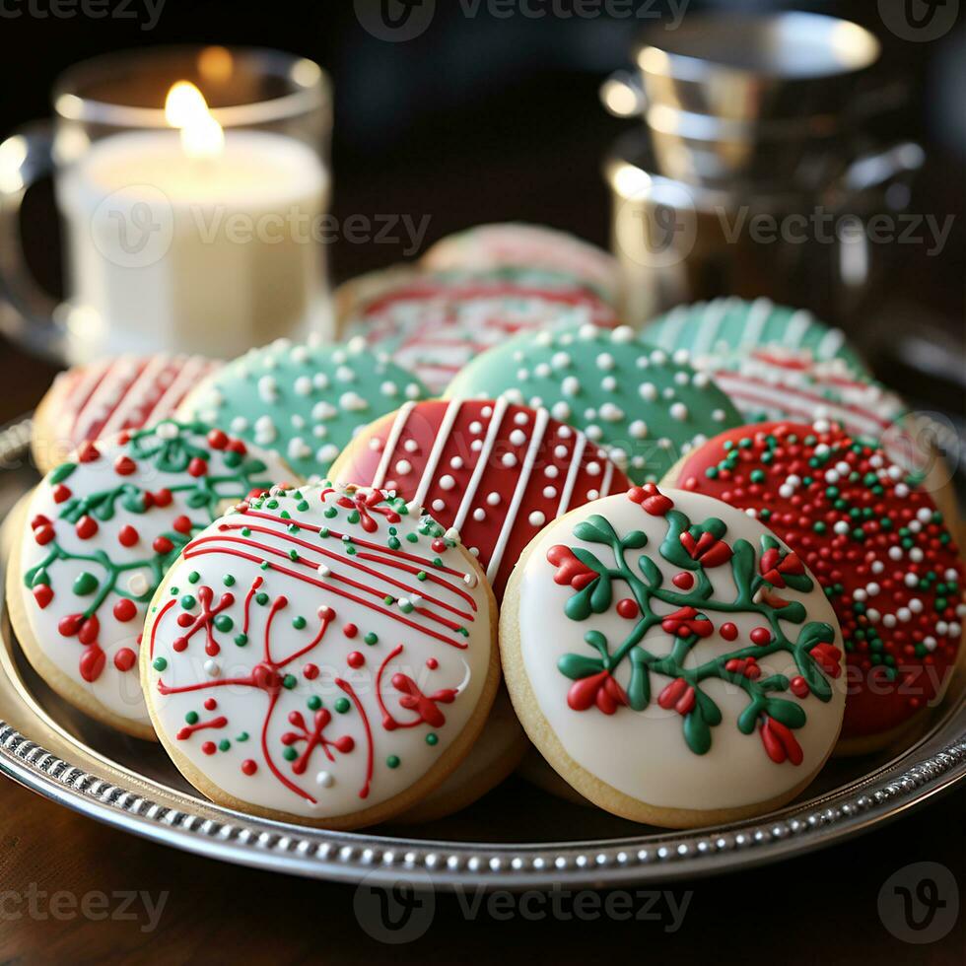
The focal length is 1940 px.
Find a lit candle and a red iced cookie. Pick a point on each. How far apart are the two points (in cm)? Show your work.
Lit candle: at (193, 238), depth ≈ 60.5 cm
Red iced cookie: at (482, 470), depth ≈ 43.9 cm
Difference across the image ≈ 11.7 cm
Depth difference = 60.5 - 43.9 = 16.6 cm
Total distance = √(difference across the image² + depth difference²) = √(11.7² + 16.6²) = 20.3 cm
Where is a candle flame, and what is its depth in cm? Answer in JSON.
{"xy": [193, 120], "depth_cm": 60.5}
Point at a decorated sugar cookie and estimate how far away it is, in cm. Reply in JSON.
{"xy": [321, 657], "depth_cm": 40.4}
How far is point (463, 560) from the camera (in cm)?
42.2
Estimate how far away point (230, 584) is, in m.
0.41
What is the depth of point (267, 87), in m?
0.65
